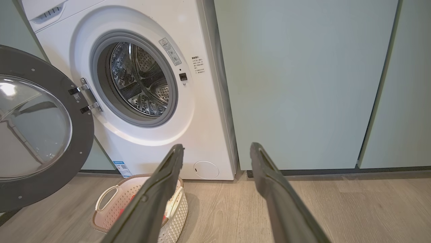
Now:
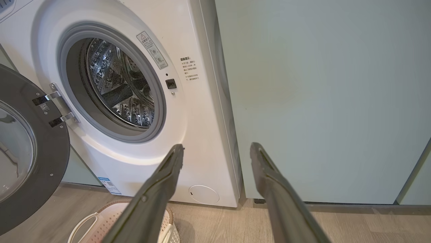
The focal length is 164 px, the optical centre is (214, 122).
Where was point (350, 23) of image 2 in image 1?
[305, 32]
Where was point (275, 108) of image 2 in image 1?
[260, 93]
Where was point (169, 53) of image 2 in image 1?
[183, 53]
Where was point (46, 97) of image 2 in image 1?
[78, 89]
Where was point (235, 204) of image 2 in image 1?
[232, 178]
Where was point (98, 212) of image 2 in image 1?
[118, 185]
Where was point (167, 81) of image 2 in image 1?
[180, 74]
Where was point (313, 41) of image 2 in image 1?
[282, 45]
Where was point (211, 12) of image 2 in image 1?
[214, 25]
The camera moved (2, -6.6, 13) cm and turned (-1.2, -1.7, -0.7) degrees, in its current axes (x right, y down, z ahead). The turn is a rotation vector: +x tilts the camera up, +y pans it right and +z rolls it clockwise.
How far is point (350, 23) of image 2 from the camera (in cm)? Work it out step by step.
In image 1: (305, 32)
Lens distortion: too large to triangulate
Depth by eye ≈ 25.0 cm
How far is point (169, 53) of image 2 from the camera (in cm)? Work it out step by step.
In image 1: (183, 53)
Lens distortion: small
Corrected for the turn = (183, 53) rotated by (1.2, 1.7, 0.7) degrees = (189, 49)
Shift in x = 189 - 169 = 20 px
Pixels from centre = 189 - 214 = -25 px
Depth = (focal length · move right - pixels from centre · move ahead) / shift = (164 · 2 - (-25) · 13) / 20 = (328 - (-325)) / 20 = 653 / 20 = 32.6 cm
